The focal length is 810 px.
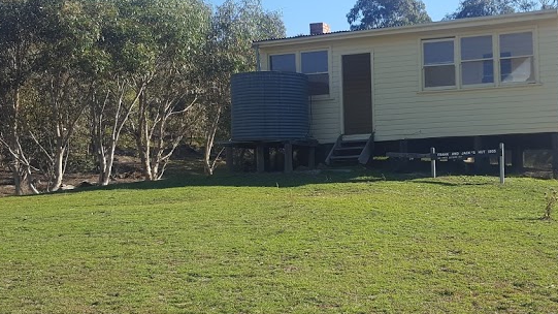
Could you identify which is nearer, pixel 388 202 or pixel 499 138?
pixel 388 202

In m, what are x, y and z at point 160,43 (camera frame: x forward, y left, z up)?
(24.66, 3.54, 3.40)

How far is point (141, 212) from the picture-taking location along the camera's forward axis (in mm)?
14594

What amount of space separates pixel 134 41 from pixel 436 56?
8621mm

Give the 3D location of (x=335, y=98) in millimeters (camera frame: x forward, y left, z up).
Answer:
(21057, -1483, 1523)

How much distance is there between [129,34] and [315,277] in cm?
1526

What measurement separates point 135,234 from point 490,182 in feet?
26.3

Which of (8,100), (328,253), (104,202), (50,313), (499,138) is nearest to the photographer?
(50,313)

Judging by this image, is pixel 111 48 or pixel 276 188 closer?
pixel 276 188

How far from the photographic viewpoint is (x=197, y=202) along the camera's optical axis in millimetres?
15374

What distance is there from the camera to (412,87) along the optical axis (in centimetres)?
2010

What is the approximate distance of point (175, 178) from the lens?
21.8 m

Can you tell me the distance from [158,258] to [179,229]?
1916 millimetres

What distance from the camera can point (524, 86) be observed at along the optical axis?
18889 millimetres

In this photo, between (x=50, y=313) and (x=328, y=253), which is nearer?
(x=50, y=313)

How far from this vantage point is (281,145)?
2081cm

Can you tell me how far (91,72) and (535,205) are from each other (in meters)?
13.6

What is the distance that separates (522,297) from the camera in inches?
321

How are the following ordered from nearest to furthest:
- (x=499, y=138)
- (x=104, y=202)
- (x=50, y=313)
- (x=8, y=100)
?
(x=50, y=313)
(x=104, y=202)
(x=499, y=138)
(x=8, y=100)

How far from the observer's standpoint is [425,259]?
9.87m

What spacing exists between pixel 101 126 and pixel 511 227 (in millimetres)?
17078

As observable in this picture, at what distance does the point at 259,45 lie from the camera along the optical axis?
2173 cm

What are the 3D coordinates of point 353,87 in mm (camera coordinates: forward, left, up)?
(20994, -1939, 1818)
